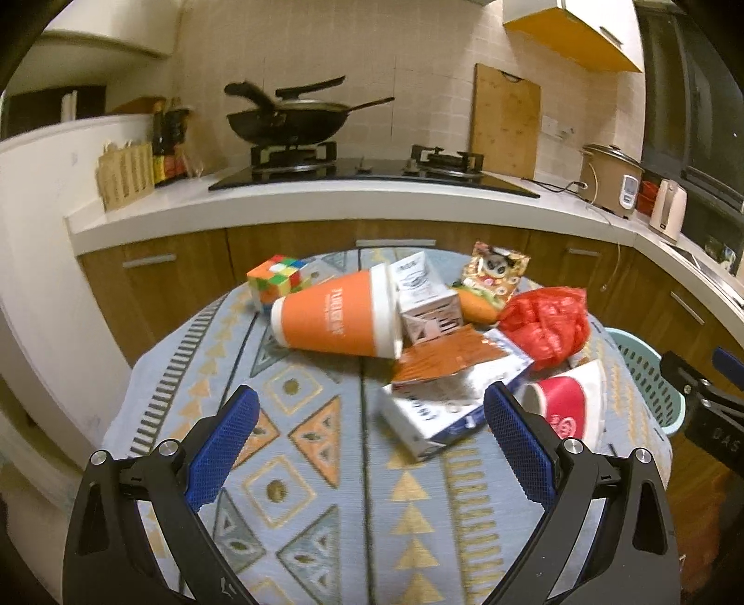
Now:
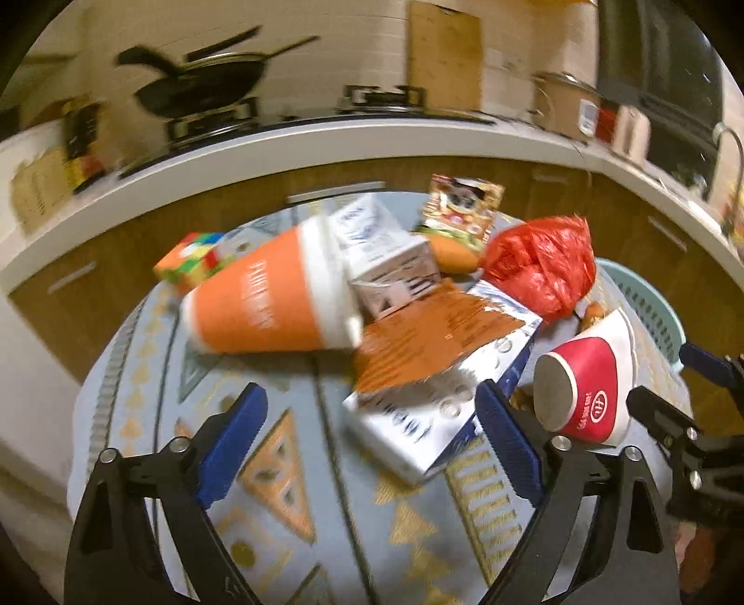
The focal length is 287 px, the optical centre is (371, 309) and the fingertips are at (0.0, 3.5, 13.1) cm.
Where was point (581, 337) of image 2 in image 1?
[558, 376]
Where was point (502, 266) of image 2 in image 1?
[512, 321]
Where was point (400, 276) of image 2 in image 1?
[434, 316]
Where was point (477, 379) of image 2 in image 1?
[476, 393]
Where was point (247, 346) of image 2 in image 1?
[317, 346]
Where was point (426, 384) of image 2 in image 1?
[439, 388]
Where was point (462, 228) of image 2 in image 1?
[491, 289]
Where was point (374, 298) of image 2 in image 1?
[414, 328]
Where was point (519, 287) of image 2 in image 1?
[522, 337]
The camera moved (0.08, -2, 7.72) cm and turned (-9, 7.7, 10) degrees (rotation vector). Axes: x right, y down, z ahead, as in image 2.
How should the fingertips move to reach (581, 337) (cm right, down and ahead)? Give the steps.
In image 1: (558, 376)
Lens distortion: large, but it has little effect on this depth
With the camera's turn undone = (558, 376) rotated by (9, -7.7, -10) degrees = (509, 300)
Shift in x = 509 − 581 = -72 px
Pixels from centre = 509 − 371 = 138 px
Depth = (focal length × move right − pixels from centre × move ahead) / shift = (287 × 0.08 − 138 × 7.72) / (-72) = (22.96 − 1065.36) / (-72) = -1042.4 / (-72) = 14.5 cm
Right of the camera ≈ 13.3 cm
Down from the camera ≈ 1.8 cm
Offset = (right, down, depth) − fingertips = (13.3, 1.8, 14.5) − (0.0, 3.5, 13.1) = (13.3, -1.7, 1.4) cm
Would the fingertips close on that exact spot? no
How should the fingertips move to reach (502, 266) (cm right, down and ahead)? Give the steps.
In image 1: (512, 321)
Lens distortion: too large to triangulate
Estimated depth ≈ 20.9 cm
Right of the camera ≈ 10.4 cm
Down from the camera ≈ -3.3 cm
Offset = (right, down, depth) − fingertips = (10.4, -3.3, 20.9) − (0.0, 3.5, 13.1) = (10.4, -6.8, 7.8) cm
Would the fingertips close on that exact spot? no
